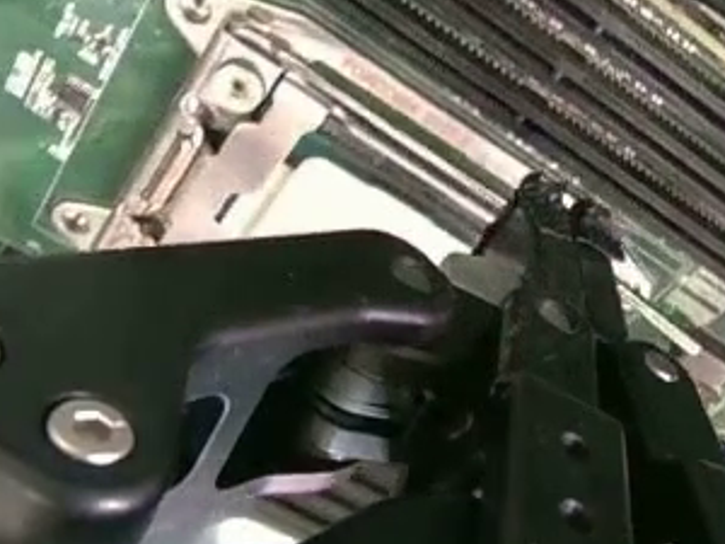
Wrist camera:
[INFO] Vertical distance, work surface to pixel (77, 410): 98 mm
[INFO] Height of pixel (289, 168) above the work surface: 0 mm
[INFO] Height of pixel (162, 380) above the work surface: 92 mm
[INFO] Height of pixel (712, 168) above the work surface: 0 mm
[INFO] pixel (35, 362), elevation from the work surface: 95 mm
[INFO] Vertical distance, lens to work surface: 151 mm
